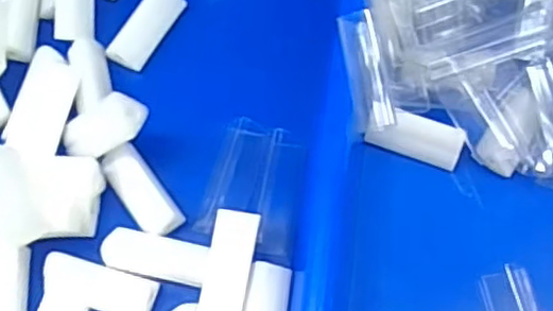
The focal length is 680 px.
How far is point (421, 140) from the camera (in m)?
0.31
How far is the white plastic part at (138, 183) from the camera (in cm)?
30.3
